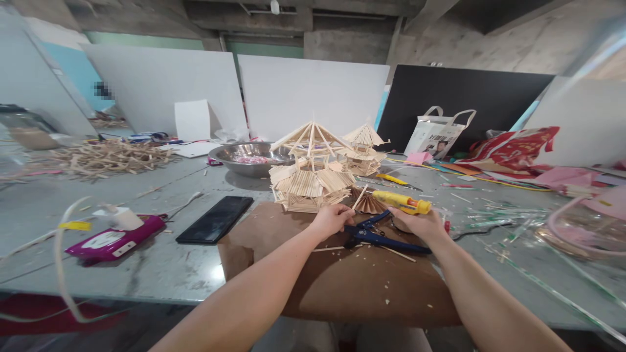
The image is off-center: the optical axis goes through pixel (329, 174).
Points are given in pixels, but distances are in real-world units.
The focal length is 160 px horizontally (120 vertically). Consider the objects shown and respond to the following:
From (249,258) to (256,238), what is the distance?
50 millimetres

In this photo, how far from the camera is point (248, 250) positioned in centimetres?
28.2

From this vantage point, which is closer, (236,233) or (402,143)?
(236,233)

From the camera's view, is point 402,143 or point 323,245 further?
point 402,143

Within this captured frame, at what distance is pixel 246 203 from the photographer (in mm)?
413

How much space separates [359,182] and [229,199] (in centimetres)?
42.3

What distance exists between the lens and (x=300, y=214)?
395 mm

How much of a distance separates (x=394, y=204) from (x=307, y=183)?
0.19 metres

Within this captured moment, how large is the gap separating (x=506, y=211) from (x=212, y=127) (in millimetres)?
1441

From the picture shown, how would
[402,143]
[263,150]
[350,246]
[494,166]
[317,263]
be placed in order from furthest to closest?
[402,143], [494,166], [263,150], [350,246], [317,263]

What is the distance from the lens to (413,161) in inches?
33.00

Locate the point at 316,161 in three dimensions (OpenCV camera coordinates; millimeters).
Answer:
(-36, -49, 447)

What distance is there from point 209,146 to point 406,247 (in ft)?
3.40

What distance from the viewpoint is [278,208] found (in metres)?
0.41

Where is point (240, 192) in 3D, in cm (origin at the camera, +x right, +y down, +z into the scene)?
(-26.8, 7.2, 46.8)

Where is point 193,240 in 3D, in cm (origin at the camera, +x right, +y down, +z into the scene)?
(-26.1, 17.0, 29.8)

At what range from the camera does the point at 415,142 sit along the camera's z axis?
92.0cm

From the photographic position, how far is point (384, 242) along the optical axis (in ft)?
1.02

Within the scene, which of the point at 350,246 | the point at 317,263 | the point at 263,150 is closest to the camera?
the point at 317,263

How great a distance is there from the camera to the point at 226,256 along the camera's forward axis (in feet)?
0.83

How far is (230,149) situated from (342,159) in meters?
0.44

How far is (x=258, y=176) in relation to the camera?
554 mm

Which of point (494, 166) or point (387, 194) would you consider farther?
point (494, 166)
